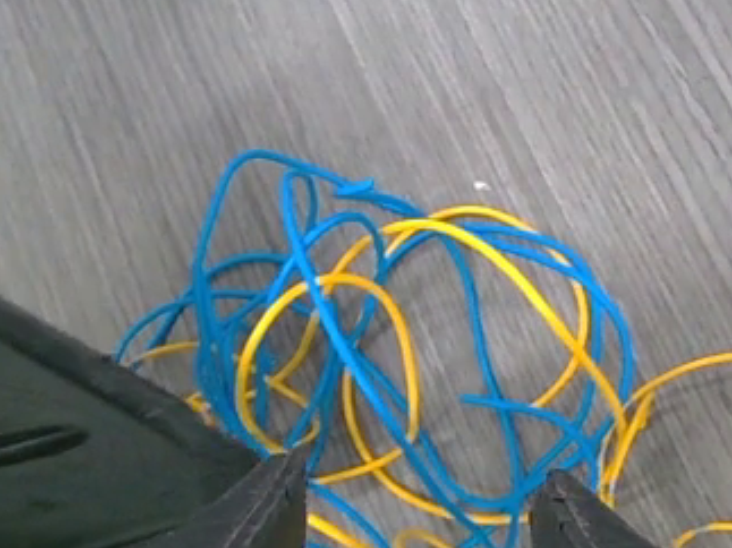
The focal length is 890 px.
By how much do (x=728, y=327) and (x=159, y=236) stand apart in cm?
14.9

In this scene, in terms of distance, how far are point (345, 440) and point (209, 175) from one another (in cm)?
8.1

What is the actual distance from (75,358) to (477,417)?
0.100m

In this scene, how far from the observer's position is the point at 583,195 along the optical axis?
0.689 feet

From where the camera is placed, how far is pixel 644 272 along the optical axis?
202mm

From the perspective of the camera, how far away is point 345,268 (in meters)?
0.227

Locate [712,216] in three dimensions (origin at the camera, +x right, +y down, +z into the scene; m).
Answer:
(0.079, -0.013, 0.199)

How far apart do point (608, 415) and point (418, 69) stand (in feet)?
0.325

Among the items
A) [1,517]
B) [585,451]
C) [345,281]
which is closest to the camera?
[1,517]

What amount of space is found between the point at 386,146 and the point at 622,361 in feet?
0.264

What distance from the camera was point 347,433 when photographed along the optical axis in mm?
220

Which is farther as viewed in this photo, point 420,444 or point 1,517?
point 420,444

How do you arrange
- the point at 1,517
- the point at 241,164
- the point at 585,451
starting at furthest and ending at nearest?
1. the point at 241,164
2. the point at 585,451
3. the point at 1,517

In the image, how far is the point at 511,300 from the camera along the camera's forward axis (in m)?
0.211

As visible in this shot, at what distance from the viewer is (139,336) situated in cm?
24.6

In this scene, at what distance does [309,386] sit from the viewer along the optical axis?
0.226 m

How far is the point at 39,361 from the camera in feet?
0.454

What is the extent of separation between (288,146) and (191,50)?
0.042 meters

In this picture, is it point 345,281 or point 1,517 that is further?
point 345,281

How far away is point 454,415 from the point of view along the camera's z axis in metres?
0.211

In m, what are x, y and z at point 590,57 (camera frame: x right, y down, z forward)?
(0.054, -0.051, 0.215)

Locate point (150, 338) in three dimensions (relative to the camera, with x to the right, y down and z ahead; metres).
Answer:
(-0.058, 0.018, 0.244)
